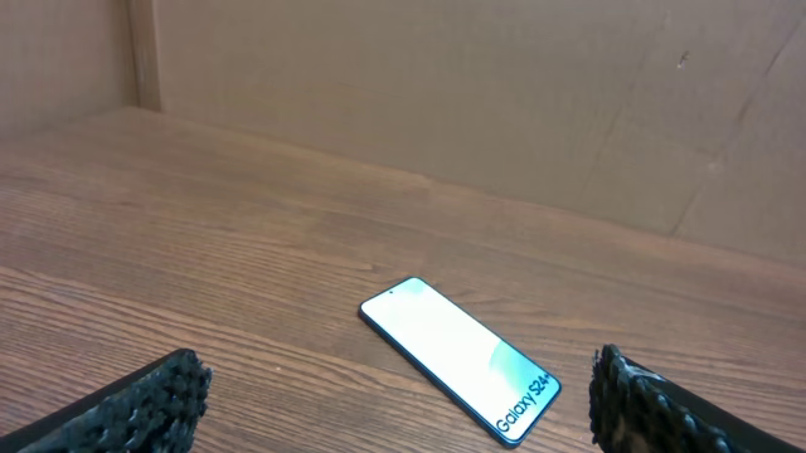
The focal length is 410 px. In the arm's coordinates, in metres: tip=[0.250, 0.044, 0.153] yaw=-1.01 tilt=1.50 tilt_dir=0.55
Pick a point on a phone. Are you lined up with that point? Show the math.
Phone: pixel (460, 359)
Where the gripper would land, going straight down: below the image
Gap right in the image ≈ 0.075 m
Gap up in the image ≈ 0.154 m
Image right, in the arm's axes = (cos(yaw), sin(yaw)) = (cos(-1.01), sin(-1.01)) = (0.532, -0.847)
Image up, in the arm's axes = (-sin(yaw), cos(yaw)) = (0.847, 0.532)
Move = gap right × image right + gap up × image up = 0.075 × (0.532, -0.847) + 0.154 × (0.847, 0.532) = (0.170, 0.018) m
New position = tip + move = (0.250, 0.044) + (0.170, 0.018) = (0.420, 0.062) m
Length of the move = √(0.170² + 0.018²) = 0.171 m
Lined up (within 0.02 m)? 0.171 ≥ 0.02, so no
